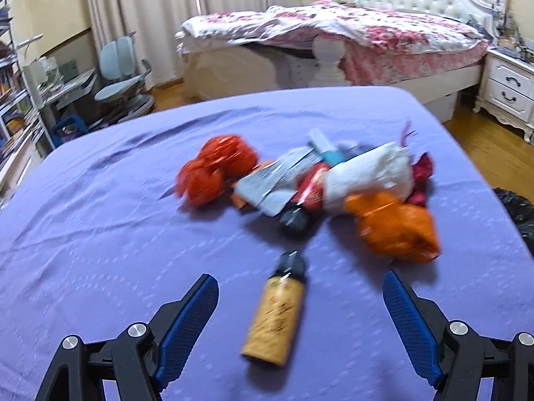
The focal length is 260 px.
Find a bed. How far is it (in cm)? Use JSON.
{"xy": [339, 32], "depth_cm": 56.1}
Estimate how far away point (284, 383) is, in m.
0.12
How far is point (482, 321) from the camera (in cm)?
12.7
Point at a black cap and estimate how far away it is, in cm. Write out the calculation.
Position in the image: (291, 265)
Edges: (278, 261), (306, 267)
Span in the image = √((306 − 278)² + (267 − 261)²) = 29 px
Real span ≈ 1.7 cm
Distance = focal length × real span / span in the image = 260 × 1.7 / 29 = 15.2 cm
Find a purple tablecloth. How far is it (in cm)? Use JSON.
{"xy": [83, 255], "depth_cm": 18.6}
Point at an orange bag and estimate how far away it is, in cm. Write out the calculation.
Position in the image: (394, 227)
Edges: (379, 256), (403, 202)
Span in the image = √((403 − 379)² + (256 − 202)²) = 59 px
Real span ≈ 3.6 cm
Distance = focal length × real span / span in the image = 260 × 3.6 / 59 = 15.9 cm
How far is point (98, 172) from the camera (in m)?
0.28
